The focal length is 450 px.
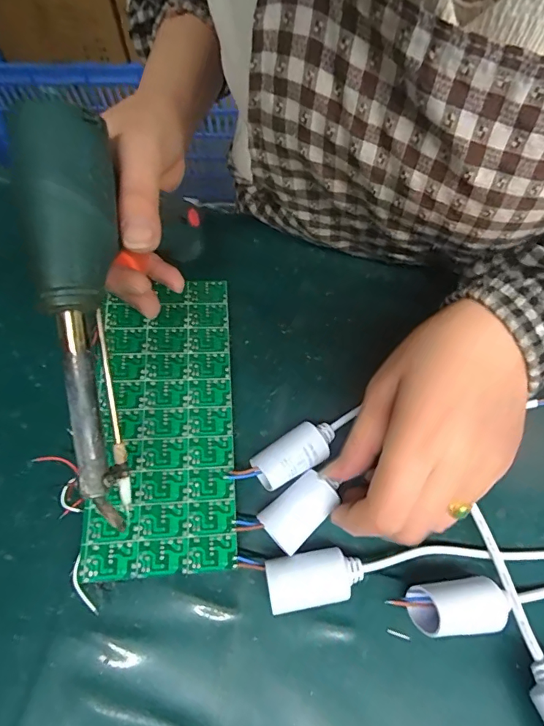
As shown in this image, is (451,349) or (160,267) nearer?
(451,349)

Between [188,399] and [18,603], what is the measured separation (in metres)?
0.146

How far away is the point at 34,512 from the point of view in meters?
0.267

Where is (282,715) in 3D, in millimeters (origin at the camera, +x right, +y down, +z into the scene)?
(5, 182, 230)

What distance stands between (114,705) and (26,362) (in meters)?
0.213

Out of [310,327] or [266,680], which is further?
[310,327]

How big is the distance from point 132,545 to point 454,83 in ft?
0.870

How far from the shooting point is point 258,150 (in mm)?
240

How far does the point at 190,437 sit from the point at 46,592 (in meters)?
0.116

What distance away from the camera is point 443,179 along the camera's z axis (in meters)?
0.199

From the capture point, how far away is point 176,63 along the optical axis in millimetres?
270

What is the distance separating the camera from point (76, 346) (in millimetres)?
198

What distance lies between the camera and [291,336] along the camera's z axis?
1.049ft

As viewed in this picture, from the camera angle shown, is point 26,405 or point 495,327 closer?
point 495,327

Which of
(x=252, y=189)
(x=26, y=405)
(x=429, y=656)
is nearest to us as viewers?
(x=429, y=656)

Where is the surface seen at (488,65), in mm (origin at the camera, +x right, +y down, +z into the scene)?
(78, -107, 161)

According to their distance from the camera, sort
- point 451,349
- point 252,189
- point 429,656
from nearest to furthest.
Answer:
1. point 451,349
2. point 429,656
3. point 252,189

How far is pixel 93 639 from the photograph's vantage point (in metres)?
0.244

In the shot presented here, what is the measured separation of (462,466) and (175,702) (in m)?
0.190

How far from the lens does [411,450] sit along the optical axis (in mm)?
204

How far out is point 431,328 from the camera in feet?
0.771

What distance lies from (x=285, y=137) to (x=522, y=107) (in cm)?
10.4

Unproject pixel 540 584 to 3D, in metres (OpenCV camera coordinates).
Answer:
(0.150, 0.124, 0.249)
